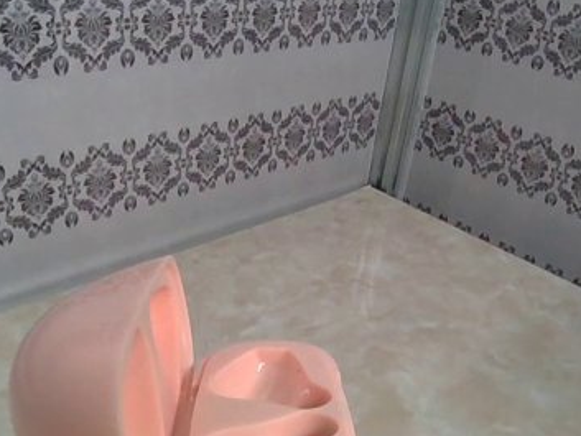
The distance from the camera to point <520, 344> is 0.539 m.
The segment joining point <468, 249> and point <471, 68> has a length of 0.211 m.
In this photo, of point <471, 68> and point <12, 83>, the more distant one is point <471, 68>.
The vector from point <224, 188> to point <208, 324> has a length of 0.198 m.
